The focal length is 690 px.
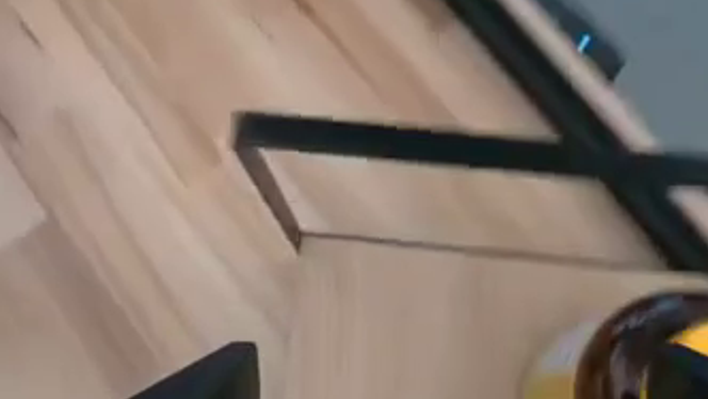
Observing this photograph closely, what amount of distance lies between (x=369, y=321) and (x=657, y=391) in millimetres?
220

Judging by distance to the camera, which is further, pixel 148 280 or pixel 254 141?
pixel 148 280

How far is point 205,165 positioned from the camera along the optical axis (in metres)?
0.391

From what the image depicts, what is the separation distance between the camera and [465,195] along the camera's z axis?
37.6 cm

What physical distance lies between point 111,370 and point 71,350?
2.4cm

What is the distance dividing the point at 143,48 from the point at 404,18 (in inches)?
5.98

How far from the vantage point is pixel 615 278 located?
31.7 cm

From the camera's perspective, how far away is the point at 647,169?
7.43 inches

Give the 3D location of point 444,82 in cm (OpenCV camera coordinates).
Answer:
(5.2, -6.6, 39.7)

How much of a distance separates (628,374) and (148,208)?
0.274 meters

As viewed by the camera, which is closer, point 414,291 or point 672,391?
point 672,391

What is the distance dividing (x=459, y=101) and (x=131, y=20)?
198 mm

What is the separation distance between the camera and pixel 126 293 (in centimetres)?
37.3

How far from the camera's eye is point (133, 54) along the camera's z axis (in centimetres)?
41.4

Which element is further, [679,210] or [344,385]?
[679,210]

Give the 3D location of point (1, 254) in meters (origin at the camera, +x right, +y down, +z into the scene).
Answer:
(-0.191, 0.031, 0.384)

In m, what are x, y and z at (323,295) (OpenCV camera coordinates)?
(-0.014, 0.045, 0.321)

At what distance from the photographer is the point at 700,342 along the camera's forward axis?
0.575 ft

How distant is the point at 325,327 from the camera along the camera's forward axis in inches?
12.45

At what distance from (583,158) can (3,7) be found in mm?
374

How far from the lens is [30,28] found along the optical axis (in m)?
0.423

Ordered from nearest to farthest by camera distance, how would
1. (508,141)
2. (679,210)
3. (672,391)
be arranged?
(672,391) → (508,141) → (679,210)

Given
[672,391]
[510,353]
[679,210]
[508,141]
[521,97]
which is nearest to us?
[672,391]
